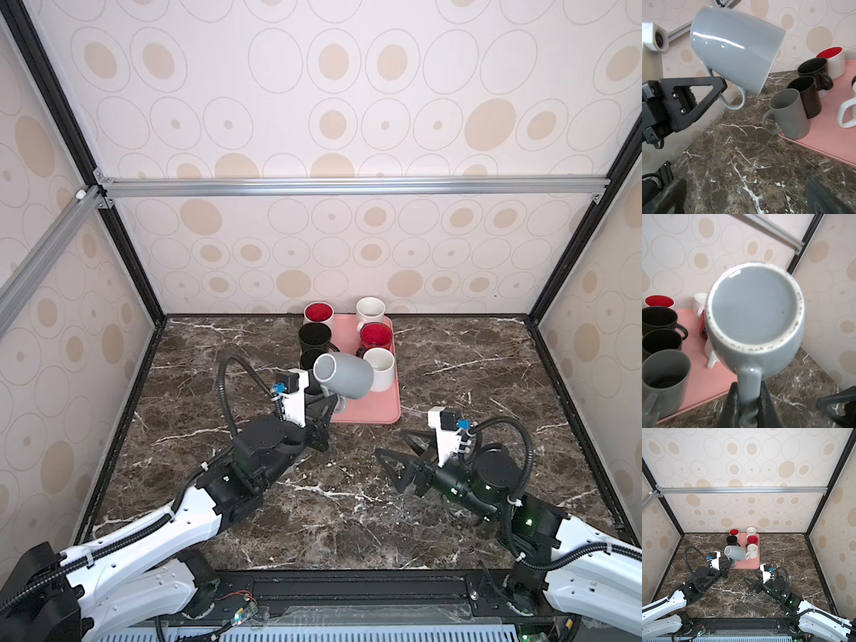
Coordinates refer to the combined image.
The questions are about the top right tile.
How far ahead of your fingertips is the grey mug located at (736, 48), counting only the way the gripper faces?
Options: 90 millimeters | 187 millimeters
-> 90 millimeters
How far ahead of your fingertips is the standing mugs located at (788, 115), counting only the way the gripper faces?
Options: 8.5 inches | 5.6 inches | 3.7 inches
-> 8.5 inches
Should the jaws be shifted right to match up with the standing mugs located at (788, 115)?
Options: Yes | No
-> Yes
